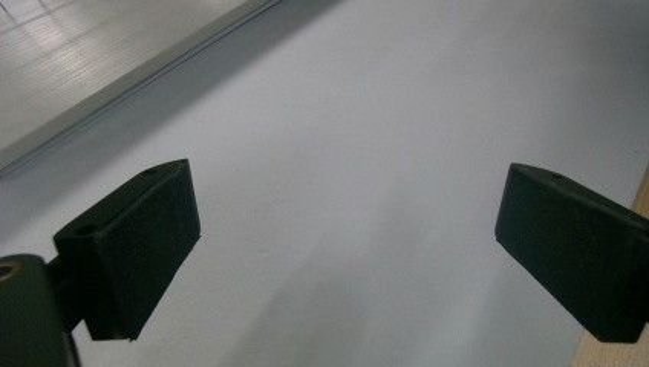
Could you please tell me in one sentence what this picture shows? Two dark gripper fingers are held apart over a plain, pale grey surface, with nothing between them.
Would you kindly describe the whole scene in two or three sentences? A pair of black gripper fingers reaches in from the left and right over a smooth, pale grey surface marked by soft shadows. A whitish, finely ridged object with a straight edge fills the upper left corner. A strip of light brown, wood-like material shows along the right edge.
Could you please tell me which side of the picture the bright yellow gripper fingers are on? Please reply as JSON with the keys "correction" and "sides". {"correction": "The gripper fingers are black, not bright yellow.", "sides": ["left", "right"]}
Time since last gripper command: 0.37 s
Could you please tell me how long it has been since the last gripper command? 0.37 s
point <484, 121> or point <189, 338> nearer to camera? point <189, 338>
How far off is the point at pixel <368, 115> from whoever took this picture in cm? approx. 19.7 cm
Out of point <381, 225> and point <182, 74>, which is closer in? point <381, 225>
